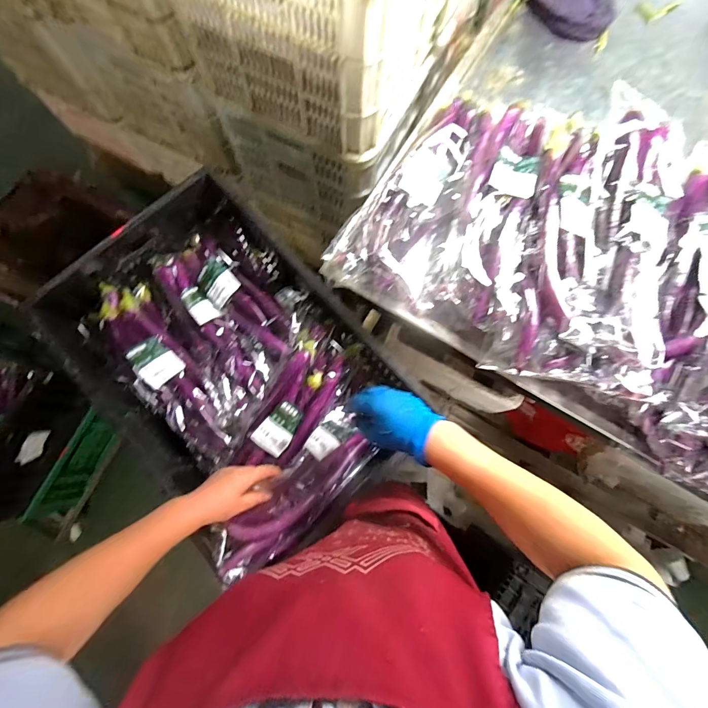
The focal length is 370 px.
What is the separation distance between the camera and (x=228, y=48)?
642 mm

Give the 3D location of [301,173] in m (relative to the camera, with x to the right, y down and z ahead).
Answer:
(-0.129, -0.444, 0.903)

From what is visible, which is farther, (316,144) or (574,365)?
(316,144)

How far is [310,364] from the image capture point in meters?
0.590

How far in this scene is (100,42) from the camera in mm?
781

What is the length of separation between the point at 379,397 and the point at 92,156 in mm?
1531

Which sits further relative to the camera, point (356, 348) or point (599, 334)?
point (356, 348)

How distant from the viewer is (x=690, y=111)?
0.703 m

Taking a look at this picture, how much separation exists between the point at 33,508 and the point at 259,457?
927mm

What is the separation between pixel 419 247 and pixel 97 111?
113.5cm

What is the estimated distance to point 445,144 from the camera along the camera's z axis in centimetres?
57.2

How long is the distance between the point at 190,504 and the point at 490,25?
3.248 ft

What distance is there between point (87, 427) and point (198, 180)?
2.926 ft

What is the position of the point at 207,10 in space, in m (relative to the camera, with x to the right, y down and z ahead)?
(-0.237, -0.554, 0.591)

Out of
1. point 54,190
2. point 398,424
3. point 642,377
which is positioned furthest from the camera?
point 54,190

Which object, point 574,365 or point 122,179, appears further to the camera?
point 122,179

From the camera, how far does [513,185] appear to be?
1.677ft

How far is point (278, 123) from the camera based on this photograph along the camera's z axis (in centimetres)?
75.5

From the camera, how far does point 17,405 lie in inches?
33.27

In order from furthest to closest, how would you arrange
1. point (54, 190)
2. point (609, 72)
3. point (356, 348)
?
point (54, 190) → point (609, 72) → point (356, 348)

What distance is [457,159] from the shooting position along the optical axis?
601 mm

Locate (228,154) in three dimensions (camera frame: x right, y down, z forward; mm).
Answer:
(-339, -539, 990)

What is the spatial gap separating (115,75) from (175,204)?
53.7 cm
